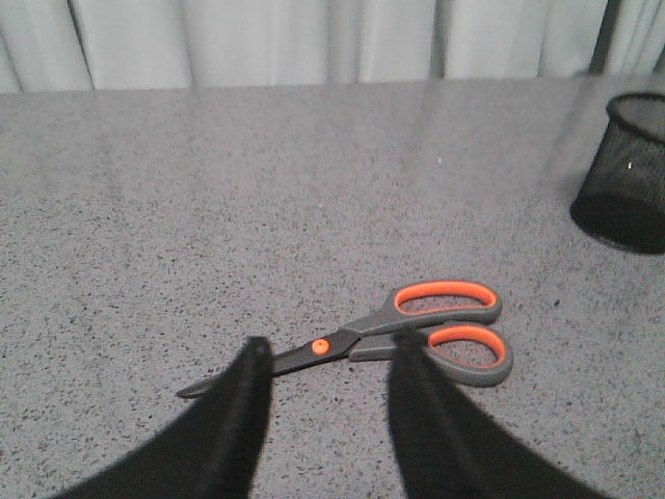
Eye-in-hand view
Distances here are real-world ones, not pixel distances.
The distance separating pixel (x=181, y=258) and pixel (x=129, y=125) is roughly 21.2 cm.
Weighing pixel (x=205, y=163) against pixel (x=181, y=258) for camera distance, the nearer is pixel (x=181, y=258).
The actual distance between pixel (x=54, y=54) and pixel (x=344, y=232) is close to 38.1 cm.
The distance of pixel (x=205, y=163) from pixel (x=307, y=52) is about 21.6 cm.
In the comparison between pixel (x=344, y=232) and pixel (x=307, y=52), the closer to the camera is pixel (x=344, y=232).
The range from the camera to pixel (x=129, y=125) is 50.8 cm.
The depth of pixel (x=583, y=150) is 52.0 cm.
